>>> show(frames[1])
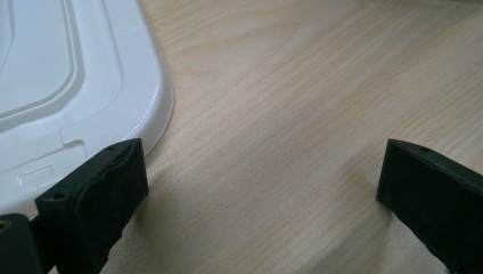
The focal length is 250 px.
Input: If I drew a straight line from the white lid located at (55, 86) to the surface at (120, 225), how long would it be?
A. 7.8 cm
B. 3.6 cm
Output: A
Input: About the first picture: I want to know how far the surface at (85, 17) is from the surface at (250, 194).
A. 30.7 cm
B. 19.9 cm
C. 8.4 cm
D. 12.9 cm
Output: D
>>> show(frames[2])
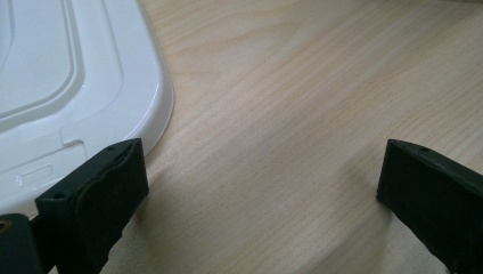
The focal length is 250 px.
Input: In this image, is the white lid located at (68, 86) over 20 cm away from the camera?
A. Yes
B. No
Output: B
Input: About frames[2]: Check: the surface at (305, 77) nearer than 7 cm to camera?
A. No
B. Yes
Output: A
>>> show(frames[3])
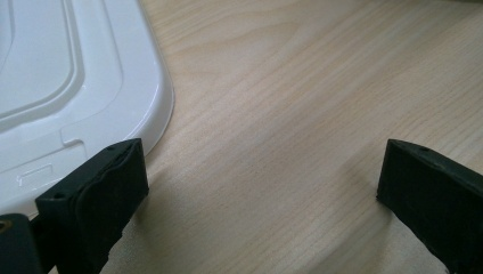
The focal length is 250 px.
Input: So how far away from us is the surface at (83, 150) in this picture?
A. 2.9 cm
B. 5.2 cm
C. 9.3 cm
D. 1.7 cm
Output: C
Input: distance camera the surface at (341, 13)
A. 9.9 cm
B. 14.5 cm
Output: B
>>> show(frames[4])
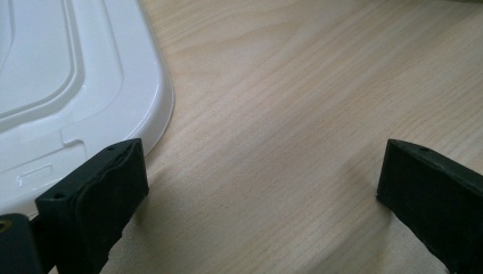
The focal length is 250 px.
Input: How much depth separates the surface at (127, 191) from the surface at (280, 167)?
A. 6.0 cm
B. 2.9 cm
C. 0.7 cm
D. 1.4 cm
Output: B
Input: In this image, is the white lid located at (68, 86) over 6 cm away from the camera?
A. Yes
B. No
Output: A
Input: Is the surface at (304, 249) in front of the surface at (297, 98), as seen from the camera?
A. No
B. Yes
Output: B
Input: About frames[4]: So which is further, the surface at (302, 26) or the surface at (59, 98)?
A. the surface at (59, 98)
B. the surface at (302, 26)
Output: B
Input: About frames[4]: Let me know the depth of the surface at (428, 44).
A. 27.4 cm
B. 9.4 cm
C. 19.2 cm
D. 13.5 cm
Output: D
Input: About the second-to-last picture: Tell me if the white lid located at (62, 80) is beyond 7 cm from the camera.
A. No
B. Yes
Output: B
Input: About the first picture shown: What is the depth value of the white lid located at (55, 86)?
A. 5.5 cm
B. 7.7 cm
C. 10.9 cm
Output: C
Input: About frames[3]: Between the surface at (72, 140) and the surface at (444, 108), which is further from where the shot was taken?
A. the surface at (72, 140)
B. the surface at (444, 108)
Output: B
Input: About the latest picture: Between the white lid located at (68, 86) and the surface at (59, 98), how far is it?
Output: 0.7 cm.
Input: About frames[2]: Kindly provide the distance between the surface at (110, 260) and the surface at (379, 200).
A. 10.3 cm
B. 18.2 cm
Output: A
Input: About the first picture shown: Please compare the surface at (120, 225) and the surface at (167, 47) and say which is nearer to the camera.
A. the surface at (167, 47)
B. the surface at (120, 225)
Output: B
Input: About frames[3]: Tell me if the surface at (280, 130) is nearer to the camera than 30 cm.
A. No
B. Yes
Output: B
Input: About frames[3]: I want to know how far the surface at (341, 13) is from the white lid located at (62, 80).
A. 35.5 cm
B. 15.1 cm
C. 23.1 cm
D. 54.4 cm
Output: B
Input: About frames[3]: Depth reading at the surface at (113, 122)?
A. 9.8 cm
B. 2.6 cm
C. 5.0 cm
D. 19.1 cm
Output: A
